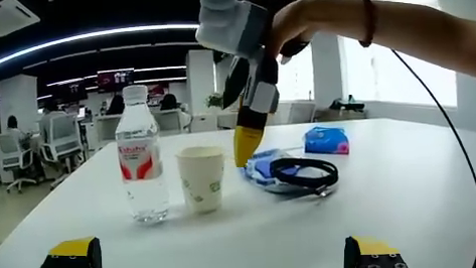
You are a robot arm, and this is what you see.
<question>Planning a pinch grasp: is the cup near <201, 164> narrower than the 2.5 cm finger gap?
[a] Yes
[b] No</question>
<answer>b</answer>
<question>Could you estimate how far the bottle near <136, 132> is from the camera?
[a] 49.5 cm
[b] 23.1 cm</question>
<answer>b</answer>
